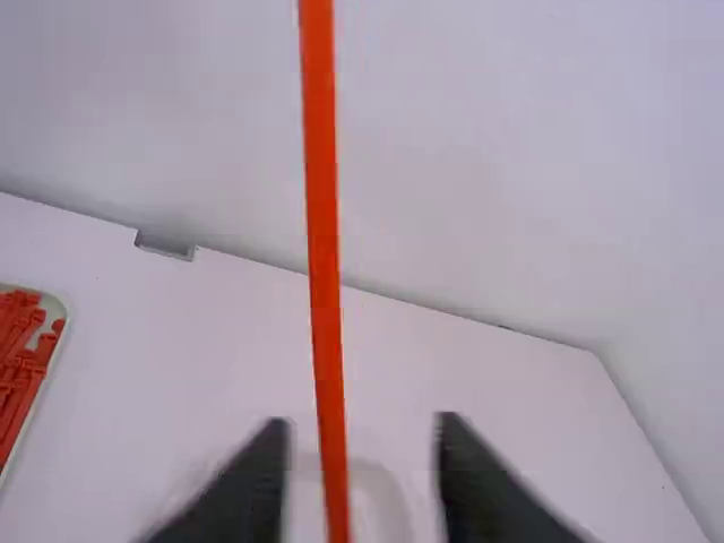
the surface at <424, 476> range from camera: 18.8 in.
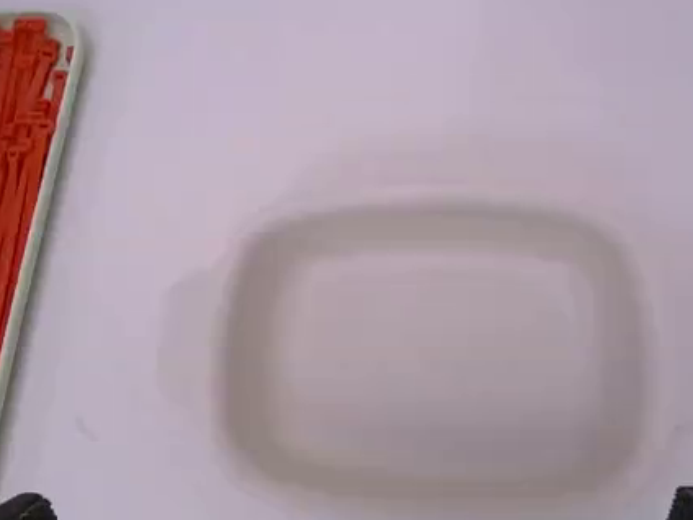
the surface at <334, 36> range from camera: 15.1 in.
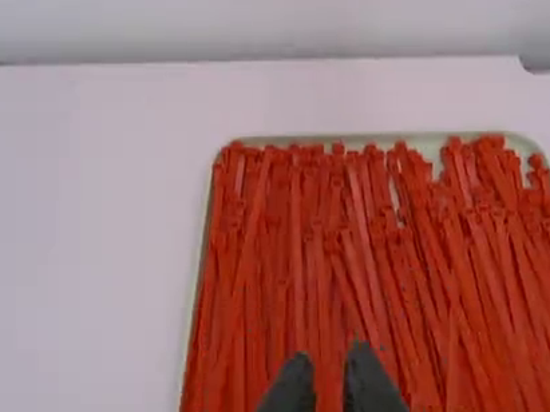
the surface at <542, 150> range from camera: 16.2 in.
